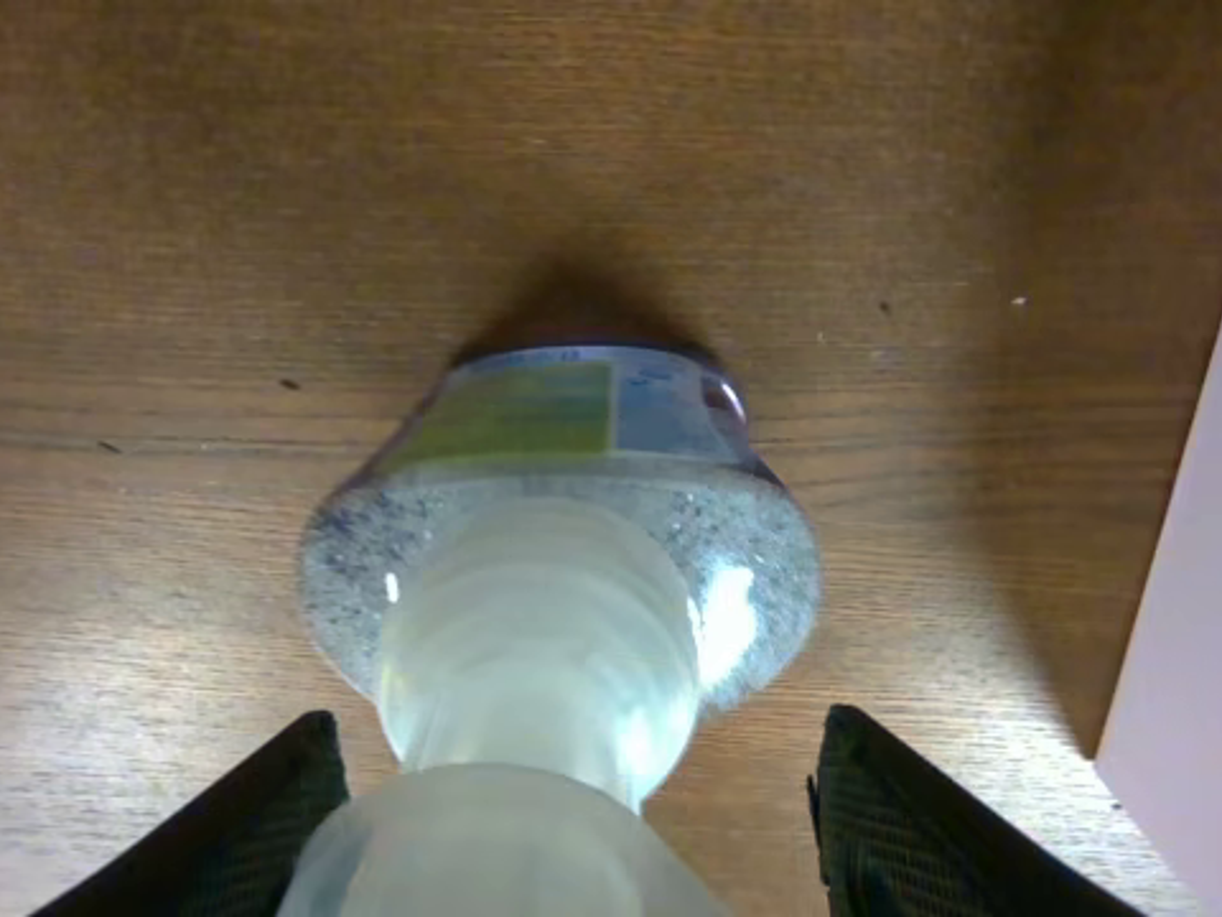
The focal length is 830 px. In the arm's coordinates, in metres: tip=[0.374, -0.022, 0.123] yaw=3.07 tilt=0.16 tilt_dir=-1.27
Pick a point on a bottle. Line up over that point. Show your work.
Bottle: at (563, 551)
Spot straight below the gripper: (586, 693)
Gap right in the picture ≈ -0.005 m
Gap up in the picture ≈ 0.012 m
Picture right, in the arm's axes = (cos(yaw), sin(yaw)) = (cos(3.07), sin(3.07)) = (-0.997, 0.072)
Picture up, in the arm's axes = (-sin(yaw), cos(yaw)) = (-0.072, -0.997)
Move = gap right × picture right + gap up × picture up = -0.005 × (-0.997, 0.072) + 0.012 × (-0.072, -0.997) = (0.004, -0.012) m
Target = tip + move = (0.374, -0.022) + (0.004, -0.012) = (0.378, -0.034) m
Distance to move = √(0.004² + (-0.012)²) = 0.013 m
Lined up to begin with (within 0.02 m)? 0.013 < 0.02, so yes
